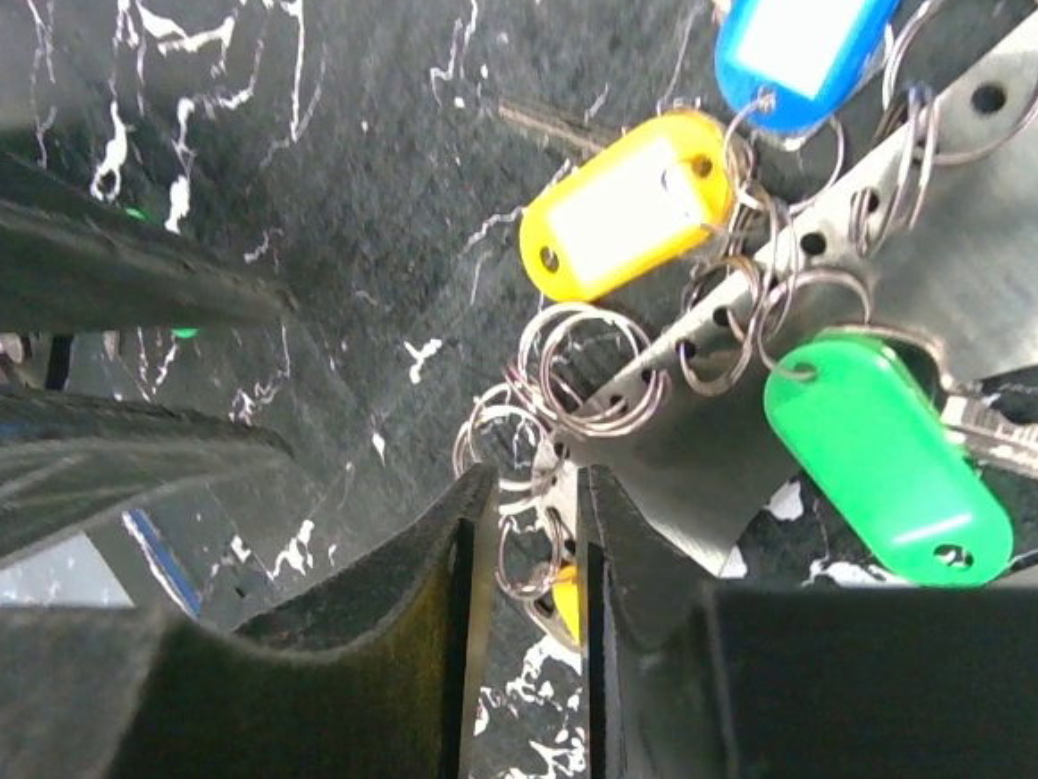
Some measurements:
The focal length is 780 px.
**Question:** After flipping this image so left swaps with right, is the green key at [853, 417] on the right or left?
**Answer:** left

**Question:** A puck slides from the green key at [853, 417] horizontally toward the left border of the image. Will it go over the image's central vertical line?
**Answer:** yes

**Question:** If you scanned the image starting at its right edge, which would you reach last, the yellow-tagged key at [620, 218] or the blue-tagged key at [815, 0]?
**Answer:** the yellow-tagged key

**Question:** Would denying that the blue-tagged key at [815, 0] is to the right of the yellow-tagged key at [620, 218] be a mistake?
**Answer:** yes

